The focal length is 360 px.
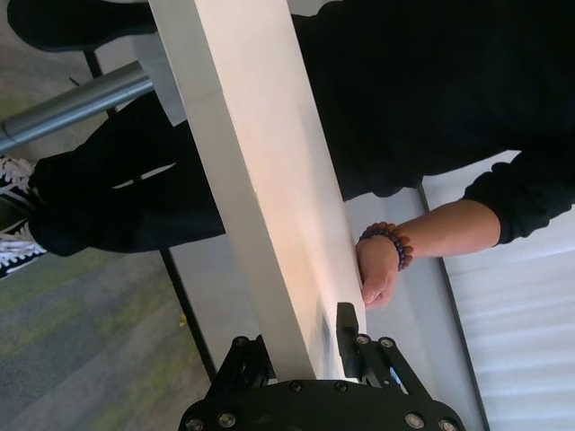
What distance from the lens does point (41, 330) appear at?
878mm

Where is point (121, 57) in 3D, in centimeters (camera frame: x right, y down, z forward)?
(-61.5, -59.2, 130.2)

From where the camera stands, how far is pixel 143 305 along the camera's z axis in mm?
1242

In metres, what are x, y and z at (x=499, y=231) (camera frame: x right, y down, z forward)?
(0.328, 0.021, 0.544)

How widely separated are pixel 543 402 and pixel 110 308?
4.776ft

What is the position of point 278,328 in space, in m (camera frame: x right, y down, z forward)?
(-0.003, 0.041, 0.133)

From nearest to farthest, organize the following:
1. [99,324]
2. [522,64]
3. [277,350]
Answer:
[277,350]
[522,64]
[99,324]

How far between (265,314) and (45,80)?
1315mm

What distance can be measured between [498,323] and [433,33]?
3.393ft

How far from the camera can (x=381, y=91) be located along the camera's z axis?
54.7cm

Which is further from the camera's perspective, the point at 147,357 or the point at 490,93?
the point at 147,357

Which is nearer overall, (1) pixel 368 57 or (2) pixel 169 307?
(1) pixel 368 57

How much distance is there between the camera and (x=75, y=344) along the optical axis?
95.1 cm

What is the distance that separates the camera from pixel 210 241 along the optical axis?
139.1cm

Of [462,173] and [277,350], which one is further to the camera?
[462,173]

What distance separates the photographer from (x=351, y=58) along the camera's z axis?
55.9 centimetres

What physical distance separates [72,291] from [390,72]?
98.6cm

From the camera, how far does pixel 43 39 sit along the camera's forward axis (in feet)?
0.616

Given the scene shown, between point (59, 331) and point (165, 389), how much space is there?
0.460 m

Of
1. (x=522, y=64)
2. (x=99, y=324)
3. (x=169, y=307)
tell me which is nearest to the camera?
(x=522, y=64)

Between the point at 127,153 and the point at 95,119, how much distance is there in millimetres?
617

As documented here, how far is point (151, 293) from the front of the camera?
51.19 inches

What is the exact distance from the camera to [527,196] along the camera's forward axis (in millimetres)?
535
